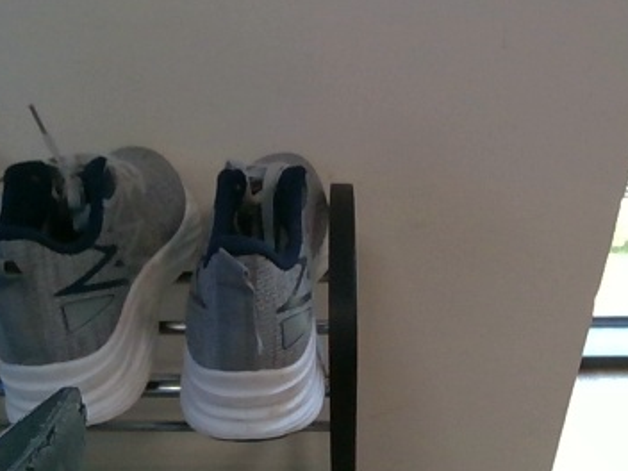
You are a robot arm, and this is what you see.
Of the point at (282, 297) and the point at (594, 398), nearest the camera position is the point at (282, 297).
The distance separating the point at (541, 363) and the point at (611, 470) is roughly 37.8 centimetres.
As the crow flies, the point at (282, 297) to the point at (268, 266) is 1.8 centimetres.
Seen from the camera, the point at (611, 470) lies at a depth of 98.0 centimetres.
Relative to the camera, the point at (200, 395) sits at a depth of 38.3 centimetres.
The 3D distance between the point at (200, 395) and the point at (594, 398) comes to 88.3 centimetres.
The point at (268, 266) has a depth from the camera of 37.2 centimetres.
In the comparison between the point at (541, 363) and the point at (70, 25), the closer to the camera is the point at (70, 25).
